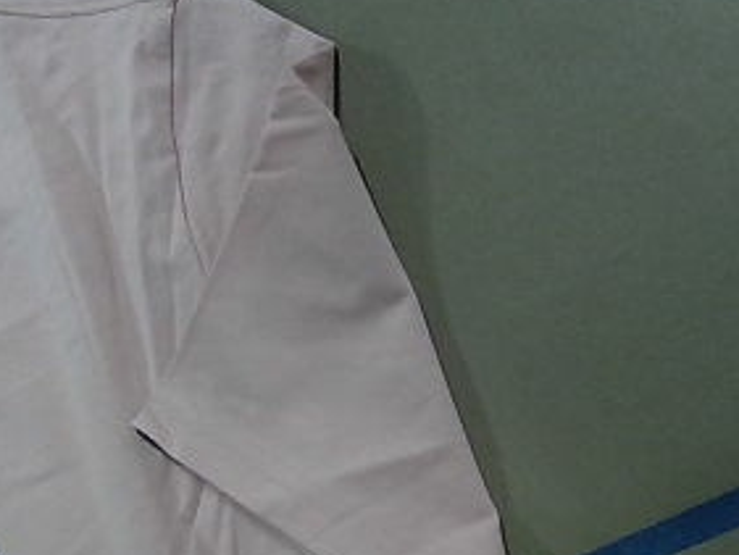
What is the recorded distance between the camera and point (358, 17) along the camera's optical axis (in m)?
0.412

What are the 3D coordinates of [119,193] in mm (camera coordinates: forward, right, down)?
(440, -90, -30)

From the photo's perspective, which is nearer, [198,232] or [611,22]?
[611,22]

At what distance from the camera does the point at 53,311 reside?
1.462 feet

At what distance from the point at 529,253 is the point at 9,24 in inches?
9.08

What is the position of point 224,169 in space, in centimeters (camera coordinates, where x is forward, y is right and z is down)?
(42.3, -5.0, -3.7)

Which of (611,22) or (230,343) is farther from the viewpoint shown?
(230,343)

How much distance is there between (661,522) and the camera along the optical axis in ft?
1.130

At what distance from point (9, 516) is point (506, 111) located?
0.759 feet

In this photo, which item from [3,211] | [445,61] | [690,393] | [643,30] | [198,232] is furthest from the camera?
[3,211]

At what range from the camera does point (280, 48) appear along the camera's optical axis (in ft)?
1.377

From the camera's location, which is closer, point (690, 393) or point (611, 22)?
point (690, 393)

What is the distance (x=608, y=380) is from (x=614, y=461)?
0.024 metres

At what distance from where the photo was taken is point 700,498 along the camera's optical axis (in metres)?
0.341

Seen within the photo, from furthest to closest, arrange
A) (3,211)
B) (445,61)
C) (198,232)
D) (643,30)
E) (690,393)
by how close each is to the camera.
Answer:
1. (3,211)
2. (198,232)
3. (445,61)
4. (643,30)
5. (690,393)

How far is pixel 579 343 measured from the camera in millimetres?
362

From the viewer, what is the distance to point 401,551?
0.368 meters

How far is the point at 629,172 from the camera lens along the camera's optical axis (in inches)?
14.31

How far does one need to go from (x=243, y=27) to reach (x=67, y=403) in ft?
0.485

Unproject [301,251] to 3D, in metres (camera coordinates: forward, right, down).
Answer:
(0.404, -0.023, -0.009)

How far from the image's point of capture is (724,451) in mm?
340

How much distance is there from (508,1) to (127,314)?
16.9cm

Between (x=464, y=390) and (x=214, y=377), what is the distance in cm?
8.9
